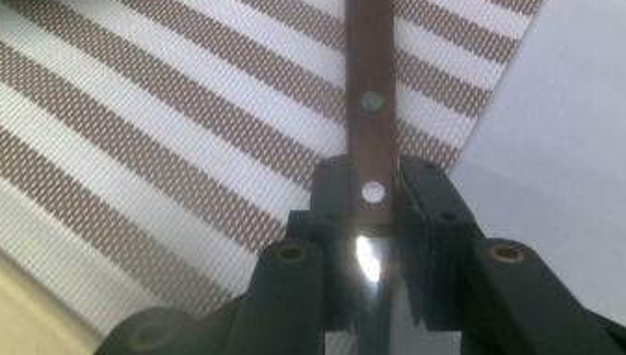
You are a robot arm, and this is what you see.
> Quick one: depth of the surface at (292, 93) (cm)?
12.6
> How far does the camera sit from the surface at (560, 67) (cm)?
12.1
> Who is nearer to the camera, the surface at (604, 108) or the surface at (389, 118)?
surface at (389, 118)
